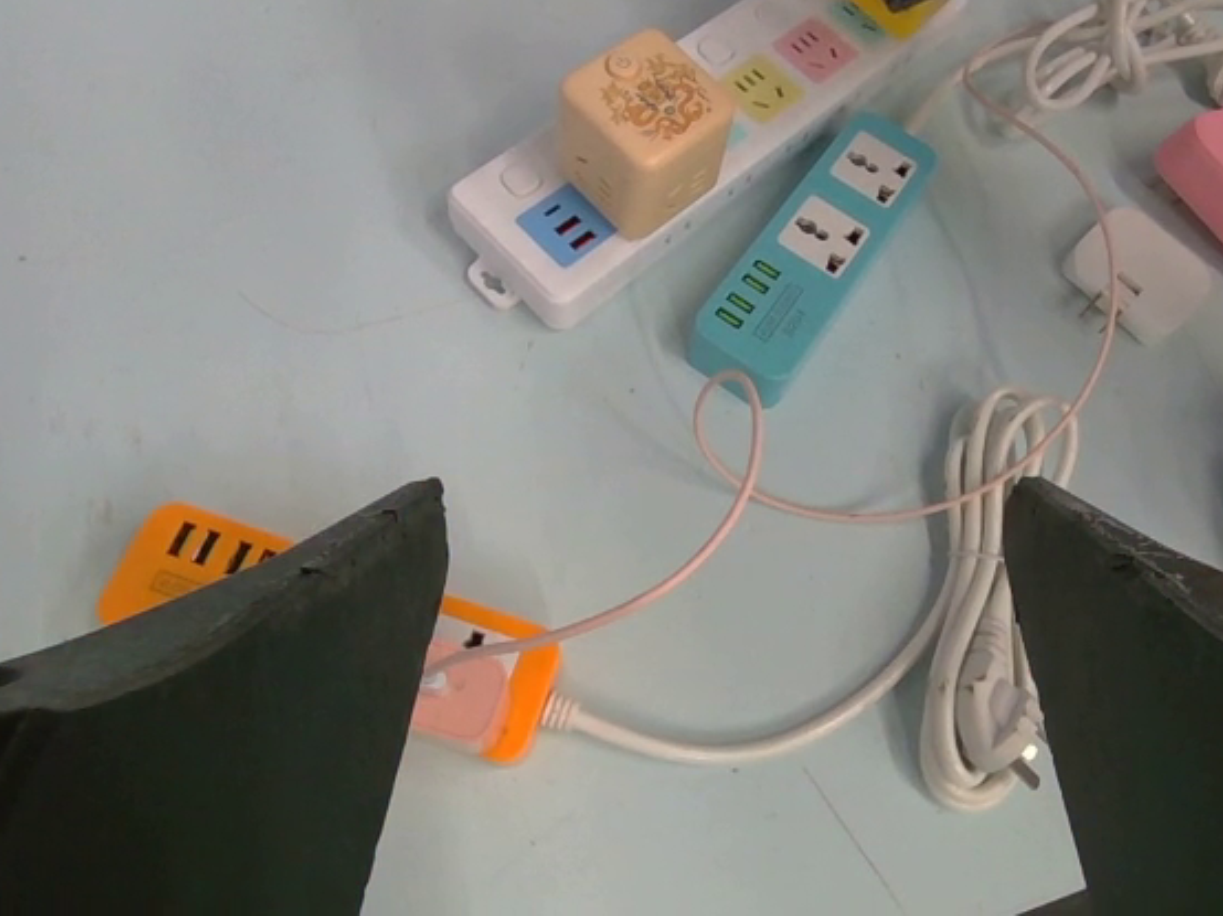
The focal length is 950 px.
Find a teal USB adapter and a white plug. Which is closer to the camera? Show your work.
Teal USB adapter: at (775, 303), depth ~ 42.1 cm
White plug: at (1164, 281), depth ~ 47.9 cm
Compare the depths: 42.1 < 47.9
Answer: teal USB adapter
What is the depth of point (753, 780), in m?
0.37
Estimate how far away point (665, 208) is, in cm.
41.4
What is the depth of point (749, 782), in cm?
36.6
